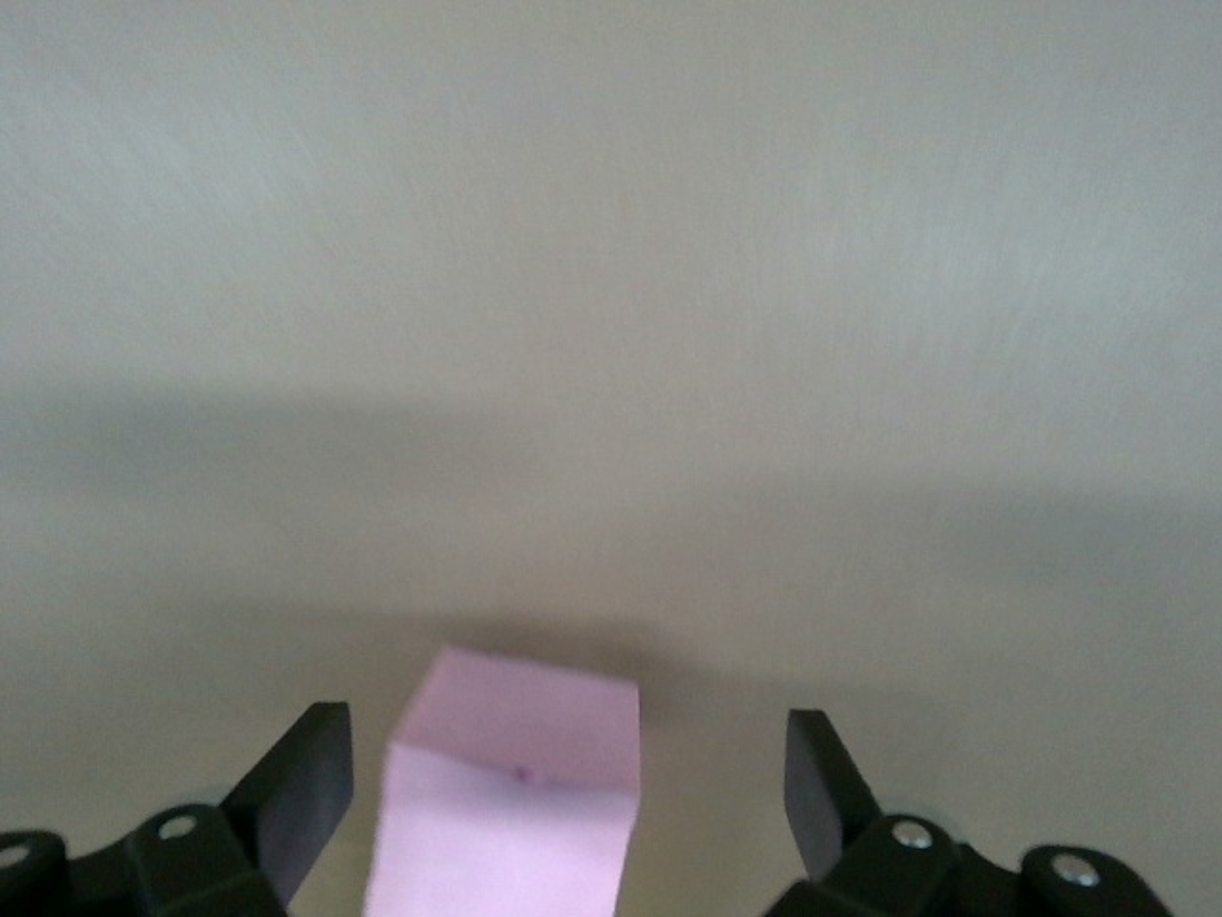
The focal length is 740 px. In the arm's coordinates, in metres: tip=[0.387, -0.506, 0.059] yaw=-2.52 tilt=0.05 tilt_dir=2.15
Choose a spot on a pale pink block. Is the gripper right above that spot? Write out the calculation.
Pale pink block: at (512, 788)
Where the gripper would land: (583, 641)
Gap right in the picture ≈ -0.014 m
Gap up in the picture ≈ -0.013 m
Picture right, in the arm's axes = (cos(yaw), sin(yaw)) = (cos(-2.52), sin(-2.52)) = (-0.813, -0.582)
Picture up, in the arm's axes = (-sin(yaw), cos(yaw)) = (0.582, -0.813)
Move = gap right × picture right + gap up × picture up = -0.014 × (-0.813, -0.582) + (-0.013) × (0.582, -0.813) = (0.004, 0.019) m
New position = tip + move = (0.387, -0.506) + (0.004, 0.019) = (0.391, -0.487) m
Length of the move = √(0.004² + 0.019²) = 0.019 m
Lined up (within 0.02 m)? 0.019 < 0.02, so yes
